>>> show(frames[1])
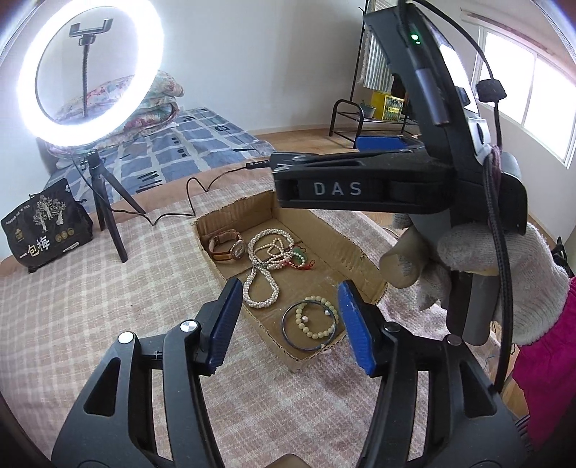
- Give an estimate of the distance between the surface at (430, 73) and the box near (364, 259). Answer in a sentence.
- The distance of the surface at (430, 73) from the box near (364, 259) is about 10.7 in.
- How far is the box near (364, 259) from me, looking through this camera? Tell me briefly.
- The depth of the box near (364, 259) is 11.9 in.
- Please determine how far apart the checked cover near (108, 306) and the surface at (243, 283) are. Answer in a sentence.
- Measured in 3D, the distance from the checked cover near (108, 306) to the surface at (243, 283) is 9.0 in.
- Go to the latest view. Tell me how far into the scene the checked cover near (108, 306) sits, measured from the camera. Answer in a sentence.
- The scene depth at the checked cover near (108, 306) is 9.6 in.
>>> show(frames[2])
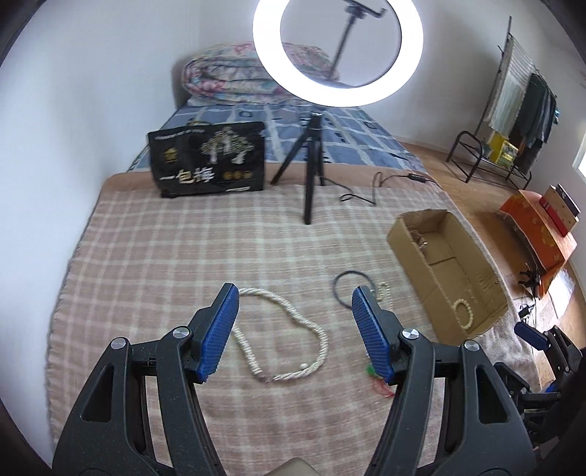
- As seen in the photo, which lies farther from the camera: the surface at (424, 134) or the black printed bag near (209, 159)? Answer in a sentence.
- Checking the surface at (424, 134) against the black printed bag near (209, 159), the farther from the camera turns out to be the surface at (424, 134).
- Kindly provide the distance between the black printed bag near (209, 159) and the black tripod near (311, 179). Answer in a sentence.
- The vector from the black printed bag near (209, 159) to the black tripod near (311, 179) has a length of 7.9 in.
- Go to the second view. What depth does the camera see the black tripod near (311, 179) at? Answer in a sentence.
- Relative to the camera, the black tripod near (311, 179) sits at a depth of 15.9 in.
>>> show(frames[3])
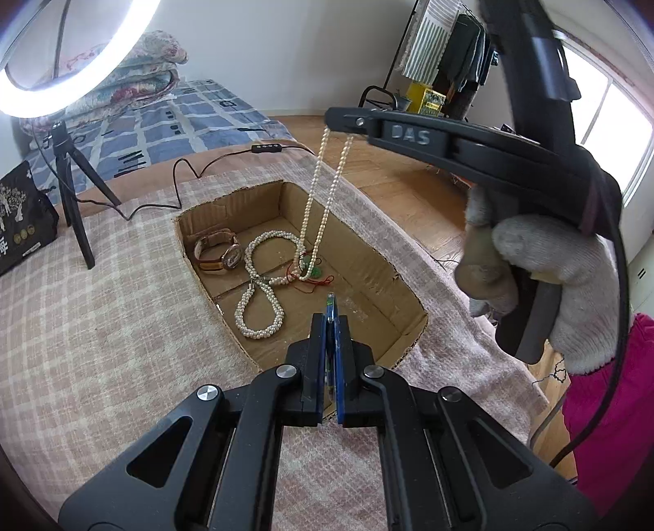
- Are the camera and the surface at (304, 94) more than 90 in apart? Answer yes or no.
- No.
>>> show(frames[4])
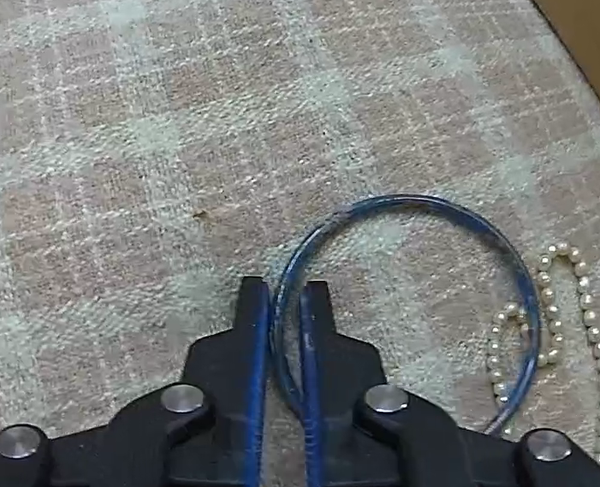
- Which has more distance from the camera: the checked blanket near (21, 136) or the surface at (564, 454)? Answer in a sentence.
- For the surface at (564, 454) versus the checked blanket near (21, 136), the deeper object is the checked blanket near (21, 136).
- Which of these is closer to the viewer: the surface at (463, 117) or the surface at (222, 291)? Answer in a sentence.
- Of the two, the surface at (463, 117) and the surface at (222, 291), the one nearest the camera is the surface at (222, 291).
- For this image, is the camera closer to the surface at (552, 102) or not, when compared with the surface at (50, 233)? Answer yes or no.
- No.
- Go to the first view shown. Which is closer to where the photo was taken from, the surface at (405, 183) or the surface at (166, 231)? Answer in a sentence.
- Out of the surface at (405, 183) and the surface at (166, 231), closest to the camera is the surface at (405, 183).
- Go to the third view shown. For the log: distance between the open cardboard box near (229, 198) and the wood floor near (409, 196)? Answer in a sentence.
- From the open cardboard box near (229, 198) to the wood floor near (409, 196) it is 43.4 in.
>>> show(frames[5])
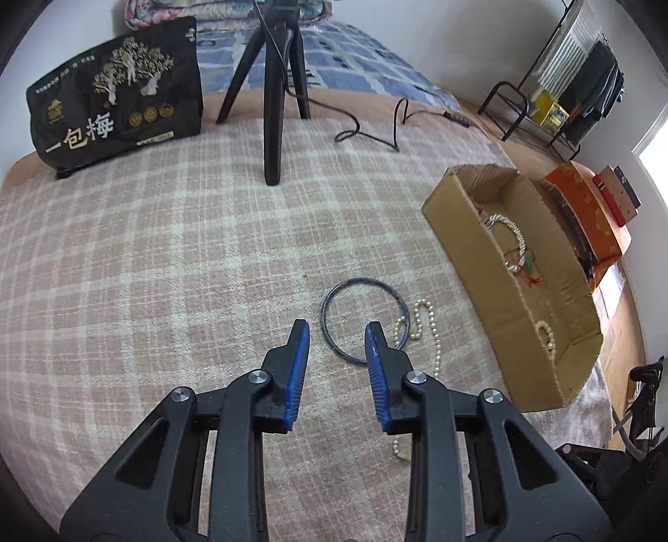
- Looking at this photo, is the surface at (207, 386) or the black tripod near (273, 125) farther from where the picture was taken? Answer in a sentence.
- Of the surface at (207, 386) and the black tripod near (273, 125), the one with the larger depth is the black tripod near (273, 125).
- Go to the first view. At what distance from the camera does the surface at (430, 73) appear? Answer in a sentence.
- From where the picture was taken, the surface at (430, 73) is about 2.3 in away.
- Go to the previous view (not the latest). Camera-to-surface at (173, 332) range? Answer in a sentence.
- The distance between the lens and the surface at (173, 332) is 4.5 in.
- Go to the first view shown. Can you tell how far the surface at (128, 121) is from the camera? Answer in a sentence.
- In camera coordinates, the surface at (128, 121) has a depth of 29.6 in.
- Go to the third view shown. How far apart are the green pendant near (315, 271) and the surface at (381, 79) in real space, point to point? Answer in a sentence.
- The distance of the green pendant near (315, 271) from the surface at (381, 79) is about 87.5 in.
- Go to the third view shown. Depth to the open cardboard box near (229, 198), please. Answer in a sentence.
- The distance from the camera to the open cardboard box near (229, 198) is 11.5 in.
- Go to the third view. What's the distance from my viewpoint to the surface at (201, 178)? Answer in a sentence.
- Relative to the camera, the surface at (201, 178) sits at a depth of 15.5 in.
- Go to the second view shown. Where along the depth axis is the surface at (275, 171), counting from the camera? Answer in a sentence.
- In camera coordinates, the surface at (275, 171) has a depth of 20.6 in.
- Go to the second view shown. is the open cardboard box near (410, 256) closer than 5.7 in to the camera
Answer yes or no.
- No.
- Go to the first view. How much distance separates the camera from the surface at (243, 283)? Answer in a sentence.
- From the lens, the surface at (243, 283) is about 12.4 in away.
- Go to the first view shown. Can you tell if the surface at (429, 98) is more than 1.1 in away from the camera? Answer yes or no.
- Yes.
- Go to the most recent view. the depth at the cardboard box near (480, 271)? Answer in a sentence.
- The distance from the camera to the cardboard box near (480, 271) is 8.0 in.
